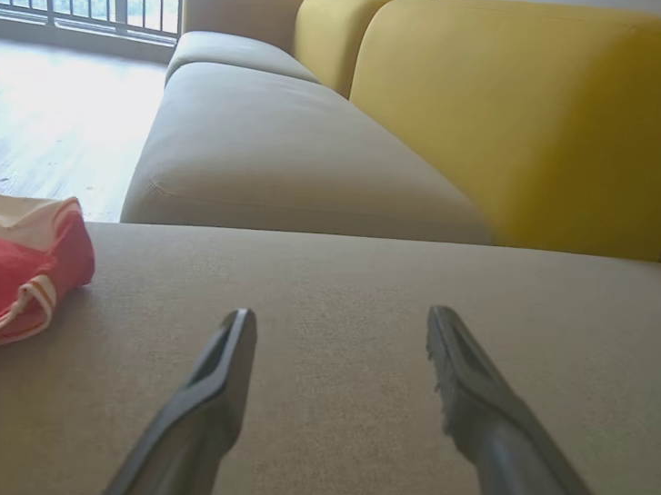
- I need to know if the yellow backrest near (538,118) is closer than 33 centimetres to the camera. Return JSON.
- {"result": false}
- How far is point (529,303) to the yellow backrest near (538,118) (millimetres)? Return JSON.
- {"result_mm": 416}
